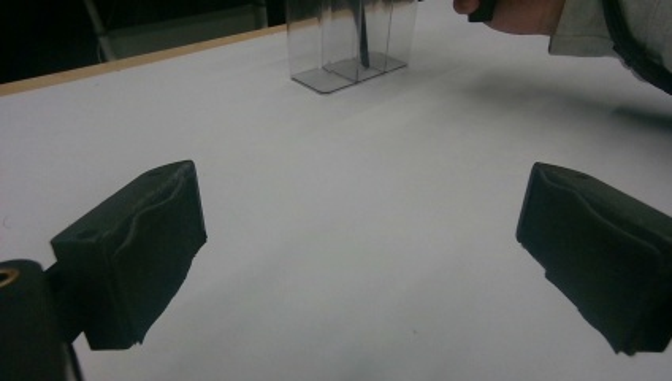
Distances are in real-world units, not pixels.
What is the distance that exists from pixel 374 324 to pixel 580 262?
9.8 centimetres

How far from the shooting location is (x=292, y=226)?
19.9 cm

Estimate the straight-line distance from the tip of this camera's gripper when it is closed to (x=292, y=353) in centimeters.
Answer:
8.3

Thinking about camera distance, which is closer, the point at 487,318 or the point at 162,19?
the point at 487,318

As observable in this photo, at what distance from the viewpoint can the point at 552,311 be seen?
6.21 inches

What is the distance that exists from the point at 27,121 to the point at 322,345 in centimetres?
31.6

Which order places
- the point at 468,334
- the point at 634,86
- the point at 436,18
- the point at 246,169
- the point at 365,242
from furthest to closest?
the point at 436,18 > the point at 634,86 > the point at 246,169 > the point at 365,242 > the point at 468,334

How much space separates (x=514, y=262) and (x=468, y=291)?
3.5 cm

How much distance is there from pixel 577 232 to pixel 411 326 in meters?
0.10

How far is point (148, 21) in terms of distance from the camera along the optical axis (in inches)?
60.72

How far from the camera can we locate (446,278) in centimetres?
17.2

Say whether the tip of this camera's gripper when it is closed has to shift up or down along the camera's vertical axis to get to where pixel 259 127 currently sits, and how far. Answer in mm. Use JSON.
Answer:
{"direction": "up", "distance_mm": 48}

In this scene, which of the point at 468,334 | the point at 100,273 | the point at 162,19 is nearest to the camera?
the point at 100,273

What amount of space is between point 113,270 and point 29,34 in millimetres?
1938

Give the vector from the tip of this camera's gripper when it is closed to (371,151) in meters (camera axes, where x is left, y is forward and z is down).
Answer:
(-0.022, 0.153, -0.025)

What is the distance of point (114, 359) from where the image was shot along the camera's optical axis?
13.9 cm

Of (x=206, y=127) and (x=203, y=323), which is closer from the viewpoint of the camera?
(x=203, y=323)

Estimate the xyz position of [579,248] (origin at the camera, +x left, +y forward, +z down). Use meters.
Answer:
(-0.051, 0.072, 0.012)

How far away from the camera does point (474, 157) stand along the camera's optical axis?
0.842 feet

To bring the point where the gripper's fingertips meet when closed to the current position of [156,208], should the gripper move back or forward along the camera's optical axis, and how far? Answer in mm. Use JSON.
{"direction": "back", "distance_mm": 35}

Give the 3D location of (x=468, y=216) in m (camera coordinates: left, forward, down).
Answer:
(-0.080, 0.207, 0.016)

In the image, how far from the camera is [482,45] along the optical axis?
1.540ft

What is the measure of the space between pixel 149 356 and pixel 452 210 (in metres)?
0.17

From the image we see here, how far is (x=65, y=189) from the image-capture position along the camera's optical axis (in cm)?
22.0

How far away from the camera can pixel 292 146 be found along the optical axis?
264 mm

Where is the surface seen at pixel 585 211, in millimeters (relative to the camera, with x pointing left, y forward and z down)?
(-51, 70, 4)

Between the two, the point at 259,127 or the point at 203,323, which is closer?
the point at 203,323
